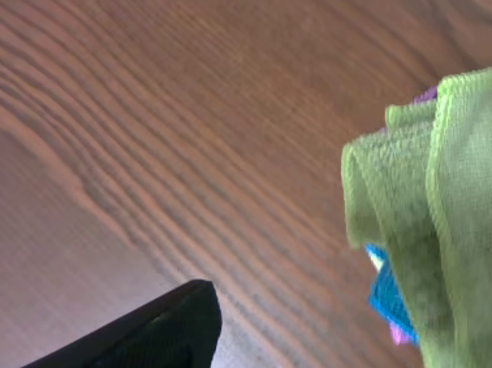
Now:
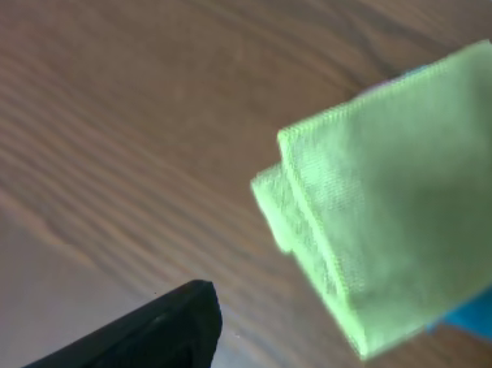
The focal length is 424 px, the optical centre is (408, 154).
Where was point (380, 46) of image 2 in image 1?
[463, 34]
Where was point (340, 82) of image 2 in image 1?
[414, 70]
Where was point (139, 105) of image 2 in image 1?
[193, 68]
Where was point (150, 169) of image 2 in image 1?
[195, 139]
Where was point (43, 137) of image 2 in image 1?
[91, 89]
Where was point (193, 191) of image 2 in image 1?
[237, 170]
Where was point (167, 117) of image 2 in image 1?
[220, 84]
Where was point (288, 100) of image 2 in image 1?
[353, 82]
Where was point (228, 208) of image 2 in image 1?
[272, 195]
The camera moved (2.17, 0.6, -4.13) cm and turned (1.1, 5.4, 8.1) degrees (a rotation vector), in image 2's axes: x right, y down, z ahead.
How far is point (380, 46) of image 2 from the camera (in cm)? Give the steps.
Same point in image 1: (463, 34)
Lens distortion: small
Corrected for the turn = (463, 34) rotated by (-1.1, -5.4, -8.1) degrees = (406, 40)
Disparity in x = 406 - 380 = 26 px
Pixels from centre = 406 - 408 = -2 px
Depth = (focal length * move right - pixels from centre * move ahead) / disparity = (424 * 2.17 - (-2) * (-4.13)) / 26 = (920.08 - 8.26) / 26 = 911.82 / 26 = 35.1 cm
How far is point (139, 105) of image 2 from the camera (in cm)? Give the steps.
Same point in image 1: (193, 68)
Lens distortion: small
Corrected for the turn = (193, 68) rotated by (-1.1, -5.4, -8.1) degrees = (131, 108)
Disparity in x = 131 - 139 = -8 px, too small to triangulate
Depth: about 30.1 cm
